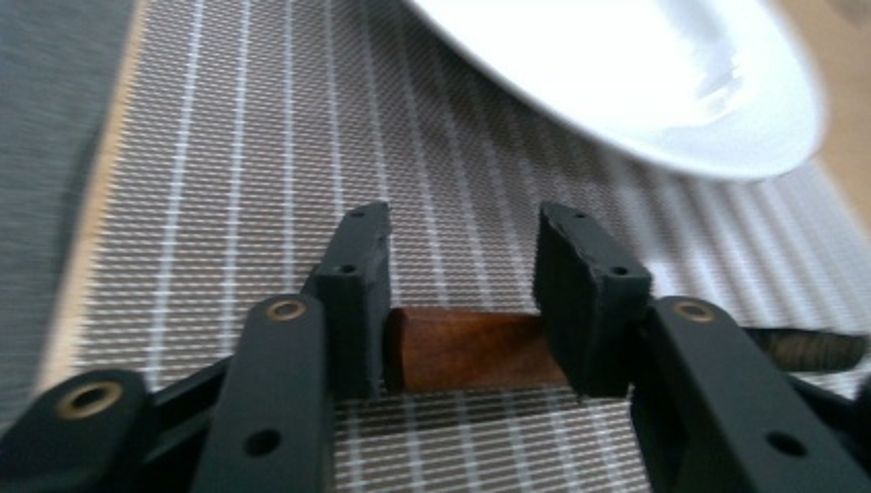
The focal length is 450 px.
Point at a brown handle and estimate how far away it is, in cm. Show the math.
Pixel: (455, 350)
Endpoints: (474, 313), (474, 387)
Size in the image = 387 - 313 = 74 px
Physical size ≈ 1.5 cm
Distance from the camera = focal length * physical size / size in the image = 450 * 1.5 / 74 = 9.1 cm
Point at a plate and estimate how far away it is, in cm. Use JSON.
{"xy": [678, 77], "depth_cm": 19.8}
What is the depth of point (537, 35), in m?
0.183
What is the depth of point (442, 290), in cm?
11.7
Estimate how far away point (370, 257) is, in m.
0.077
